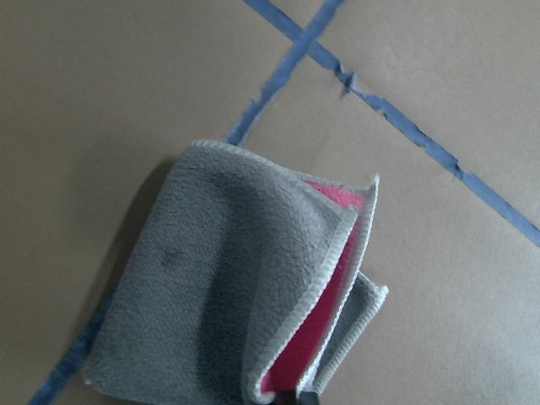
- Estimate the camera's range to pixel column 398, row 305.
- About 248 mm.
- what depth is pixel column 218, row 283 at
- About 194 mm.
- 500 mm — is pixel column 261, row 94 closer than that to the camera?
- Yep.
